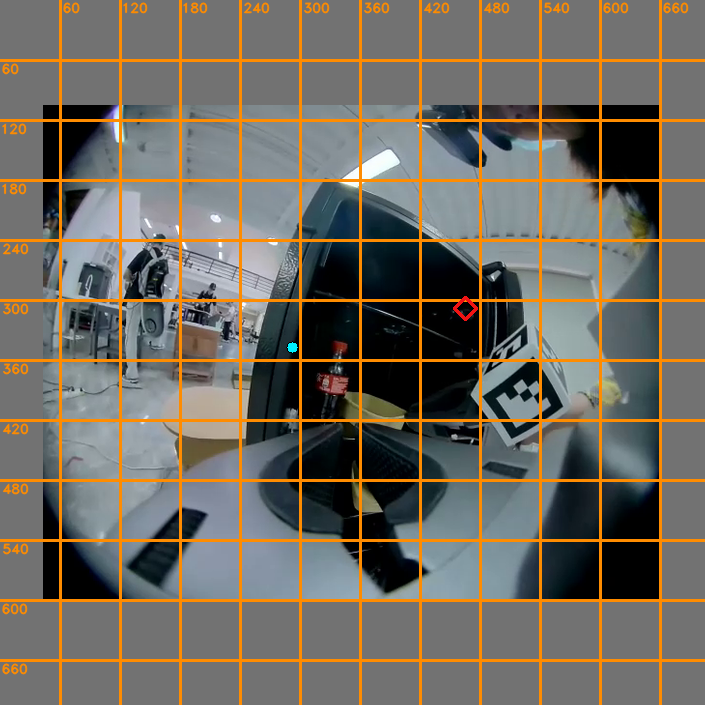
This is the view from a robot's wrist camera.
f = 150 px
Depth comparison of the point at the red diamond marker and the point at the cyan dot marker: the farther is the point at the red diamond marker.
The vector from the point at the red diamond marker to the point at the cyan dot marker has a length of 12.7 in.
